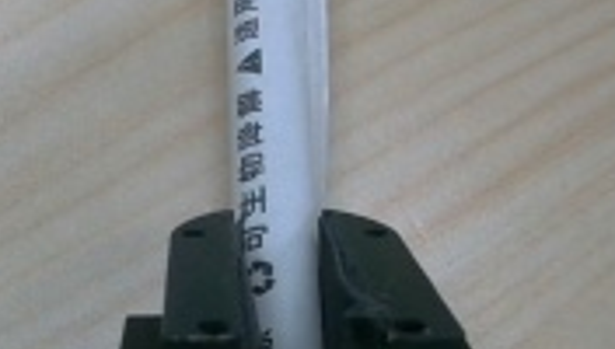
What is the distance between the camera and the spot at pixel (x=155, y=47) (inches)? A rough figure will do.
It's roughly 5 inches from the lens.

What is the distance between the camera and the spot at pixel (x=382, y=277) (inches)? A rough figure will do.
It's roughly 3 inches from the lens.

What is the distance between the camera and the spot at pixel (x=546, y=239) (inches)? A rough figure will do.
It's roughly 5 inches from the lens.

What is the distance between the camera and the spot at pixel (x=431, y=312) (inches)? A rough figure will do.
It's roughly 3 inches from the lens.

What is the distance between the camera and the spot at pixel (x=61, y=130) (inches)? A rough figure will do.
It's roughly 5 inches from the lens.

